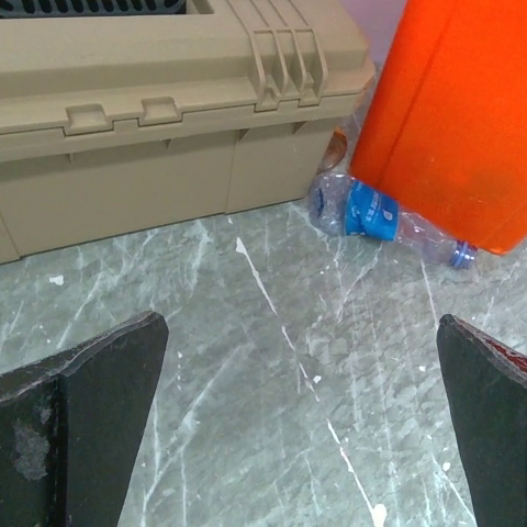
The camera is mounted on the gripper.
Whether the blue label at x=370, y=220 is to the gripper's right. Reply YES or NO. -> YES
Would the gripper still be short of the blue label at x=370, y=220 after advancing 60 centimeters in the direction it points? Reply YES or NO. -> NO
